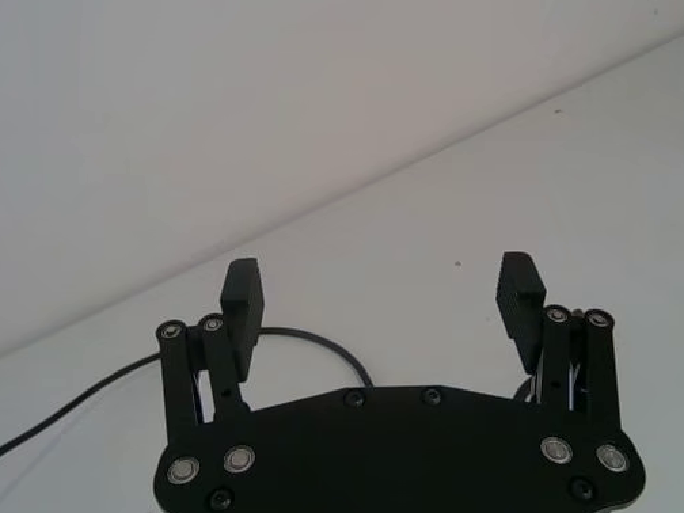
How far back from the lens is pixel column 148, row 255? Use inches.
approx. 17.8 inches
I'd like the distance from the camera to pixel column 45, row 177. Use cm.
approx. 38.2 centimeters
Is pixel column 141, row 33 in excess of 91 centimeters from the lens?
no
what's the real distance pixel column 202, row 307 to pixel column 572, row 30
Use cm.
approx. 54.1 centimeters
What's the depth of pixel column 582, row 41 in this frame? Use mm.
approx. 647 millimeters
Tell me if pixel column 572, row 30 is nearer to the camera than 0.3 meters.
no
